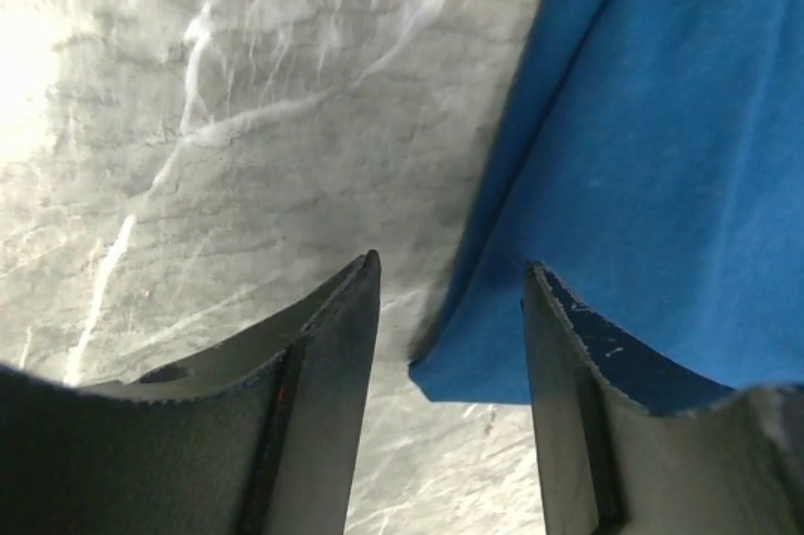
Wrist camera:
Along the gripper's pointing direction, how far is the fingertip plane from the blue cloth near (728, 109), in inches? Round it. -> roughly 2 in
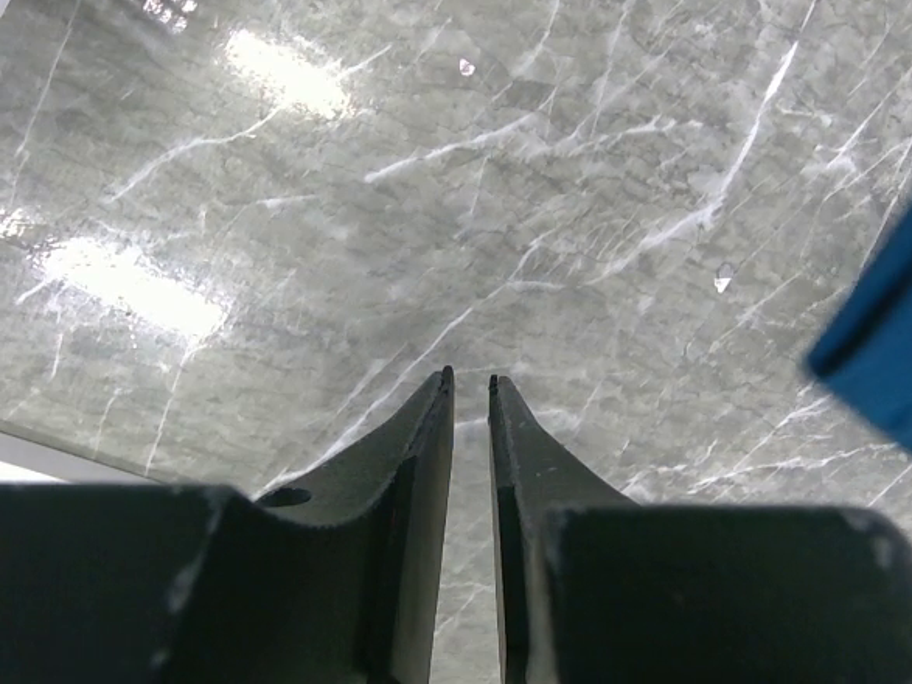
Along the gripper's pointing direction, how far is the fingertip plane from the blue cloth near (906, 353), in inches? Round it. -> roughly 6 in
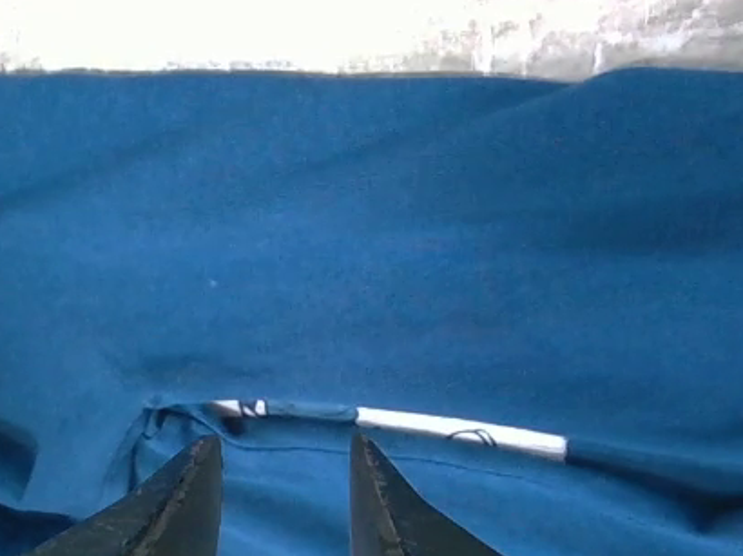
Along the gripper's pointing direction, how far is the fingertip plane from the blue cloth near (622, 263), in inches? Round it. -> roughly 2 in
